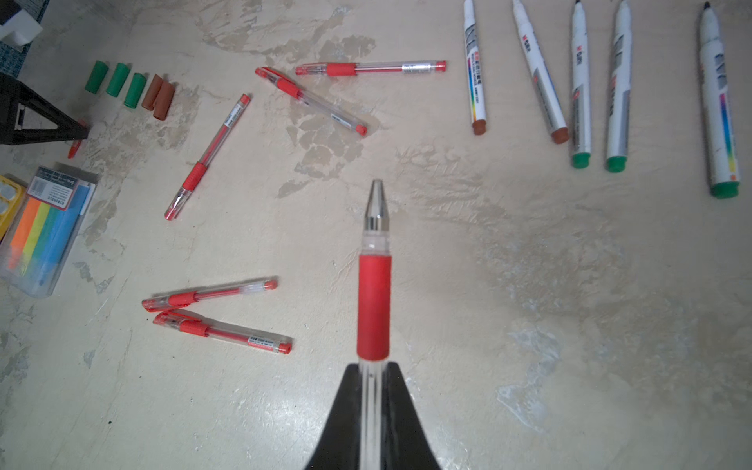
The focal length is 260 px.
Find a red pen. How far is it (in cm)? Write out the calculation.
Pixel: (202, 165)
Edge pixels: (167, 219), (246, 95)
Span in pixels = √((246 − 167)² + (219 − 95)²) = 147 px
Physical span ≈ 15.2 cm
Depth = focal length × physical span / span in pixels = 260 × 15.2 / 147 = 26.9 cm
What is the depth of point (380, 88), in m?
0.25
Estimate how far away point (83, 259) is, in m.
0.32
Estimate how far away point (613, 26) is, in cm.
21.0
